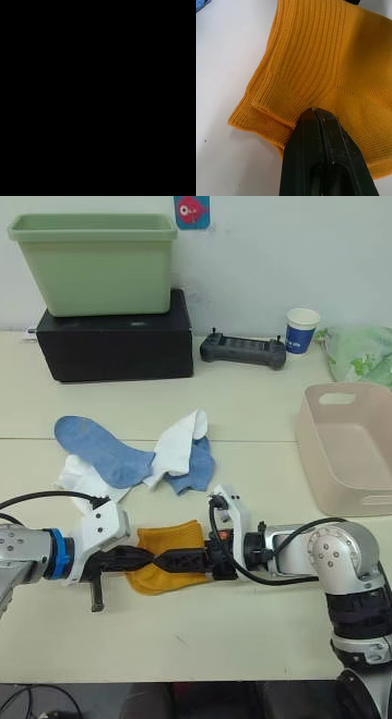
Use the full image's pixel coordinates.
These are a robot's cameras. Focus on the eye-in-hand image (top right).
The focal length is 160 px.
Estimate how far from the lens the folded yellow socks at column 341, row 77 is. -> 10.7 cm
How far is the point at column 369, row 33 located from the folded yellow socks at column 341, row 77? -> 4.0 cm
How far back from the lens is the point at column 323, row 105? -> 9.8 cm
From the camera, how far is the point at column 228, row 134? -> 10.2 cm
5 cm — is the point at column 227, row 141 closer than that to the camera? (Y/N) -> N
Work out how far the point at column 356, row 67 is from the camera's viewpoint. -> 10.8 cm
